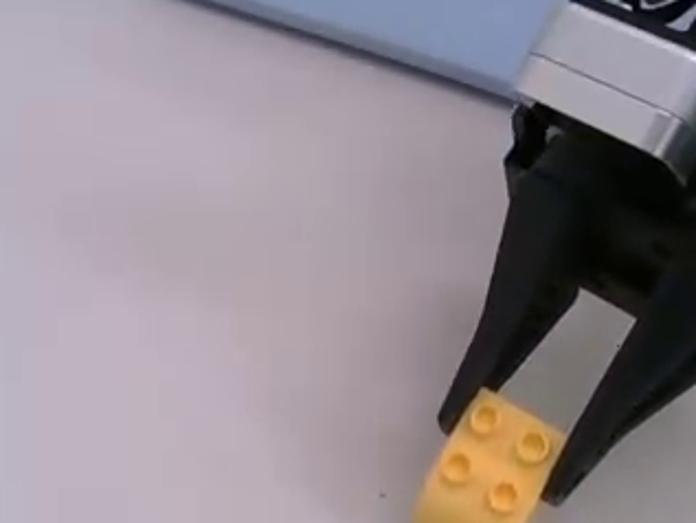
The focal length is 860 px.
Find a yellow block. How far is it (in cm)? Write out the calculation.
Position in the image: (484, 488)
Edge pixels: (440, 455), (537, 503)
Apparent span = √((537 − 440)² + (503 − 455)²) = 108 px
Physical span ≈ 3.0 cm
Depth = focal length × physical span / apparent span = 860 × 3.0 / 108 = 23.9 cm
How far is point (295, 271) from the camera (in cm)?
35.5
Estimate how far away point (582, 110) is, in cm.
18.7
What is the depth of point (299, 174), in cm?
39.6
